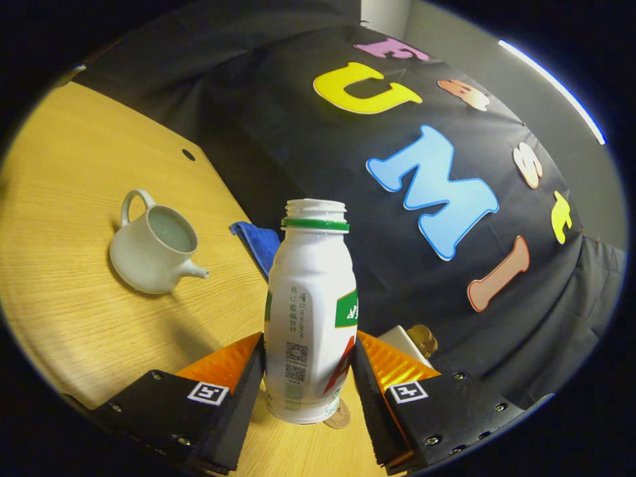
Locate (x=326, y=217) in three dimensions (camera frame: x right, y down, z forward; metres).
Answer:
(0.004, -0.012, 0.105)

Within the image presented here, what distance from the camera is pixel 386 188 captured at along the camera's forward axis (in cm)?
50.9

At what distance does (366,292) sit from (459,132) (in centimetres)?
63.1

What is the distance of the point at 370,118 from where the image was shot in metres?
0.52

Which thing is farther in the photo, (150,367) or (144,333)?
(144,333)

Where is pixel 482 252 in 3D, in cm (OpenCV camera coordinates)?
(47.2, 4.0, 47.6)

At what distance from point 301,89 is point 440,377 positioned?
814 millimetres

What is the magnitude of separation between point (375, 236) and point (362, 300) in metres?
0.20

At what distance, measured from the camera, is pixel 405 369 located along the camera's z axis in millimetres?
82

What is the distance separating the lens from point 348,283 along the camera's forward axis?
0.10 m

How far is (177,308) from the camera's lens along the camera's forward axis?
7.06 inches

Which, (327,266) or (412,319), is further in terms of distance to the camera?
(412,319)

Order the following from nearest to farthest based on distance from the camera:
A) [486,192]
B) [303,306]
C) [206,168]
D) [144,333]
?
[303,306], [144,333], [486,192], [206,168]

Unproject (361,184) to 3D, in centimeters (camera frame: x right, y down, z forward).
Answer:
(11.1, -15.6, 52.1)

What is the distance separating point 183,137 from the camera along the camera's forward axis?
0.58 m

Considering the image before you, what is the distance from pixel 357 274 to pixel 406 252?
0.467 feet

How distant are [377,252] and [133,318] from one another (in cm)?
50.7

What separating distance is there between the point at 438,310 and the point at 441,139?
1.836ft

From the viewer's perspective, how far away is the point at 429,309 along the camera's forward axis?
50.6 centimetres

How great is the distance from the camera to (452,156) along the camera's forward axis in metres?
0.48

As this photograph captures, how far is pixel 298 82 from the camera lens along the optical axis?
1.826 ft

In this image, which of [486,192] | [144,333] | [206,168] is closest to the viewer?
[144,333]

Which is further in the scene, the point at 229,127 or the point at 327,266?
the point at 229,127
